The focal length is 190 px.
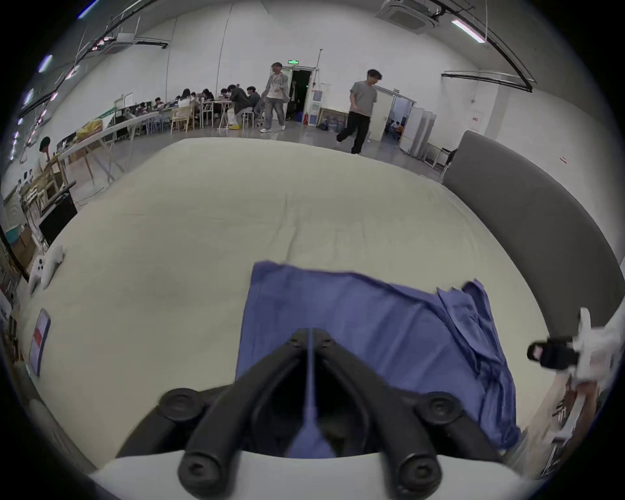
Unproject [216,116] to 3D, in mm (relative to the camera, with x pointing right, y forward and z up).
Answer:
(-2612, 3699, 3644)

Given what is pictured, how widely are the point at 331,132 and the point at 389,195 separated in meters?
5.716

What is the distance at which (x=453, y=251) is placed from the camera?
484 millimetres

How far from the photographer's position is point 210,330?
221 mm

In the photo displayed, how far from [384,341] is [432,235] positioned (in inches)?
16.92

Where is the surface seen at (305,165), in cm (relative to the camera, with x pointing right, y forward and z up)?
(-3.2, 73.8, 36.8)

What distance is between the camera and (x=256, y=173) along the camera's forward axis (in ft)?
1.975

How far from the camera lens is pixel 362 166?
0.894 m

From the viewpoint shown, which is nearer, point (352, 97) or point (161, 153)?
point (161, 153)

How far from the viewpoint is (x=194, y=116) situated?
3362mm

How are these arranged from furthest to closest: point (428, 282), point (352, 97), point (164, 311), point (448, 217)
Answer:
point (352, 97), point (448, 217), point (428, 282), point (164, 311)

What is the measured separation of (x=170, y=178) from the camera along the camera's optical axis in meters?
0.505

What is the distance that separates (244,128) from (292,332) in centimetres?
512.2

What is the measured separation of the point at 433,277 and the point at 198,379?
1.611 ft

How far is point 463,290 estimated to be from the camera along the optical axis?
0.363 m

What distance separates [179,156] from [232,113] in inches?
158.28

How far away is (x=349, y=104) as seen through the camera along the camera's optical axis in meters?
5.137

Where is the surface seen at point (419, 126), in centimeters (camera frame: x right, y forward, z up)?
(366.0, 469.7, 425.3)

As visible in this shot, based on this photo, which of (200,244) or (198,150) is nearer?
(200,244)

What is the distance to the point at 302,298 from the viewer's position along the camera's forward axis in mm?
287

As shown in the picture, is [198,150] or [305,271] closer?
[305,271]

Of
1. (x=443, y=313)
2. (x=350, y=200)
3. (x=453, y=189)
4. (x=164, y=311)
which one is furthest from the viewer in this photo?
(x=453, y=189)

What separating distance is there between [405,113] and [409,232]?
819.2 centimetres
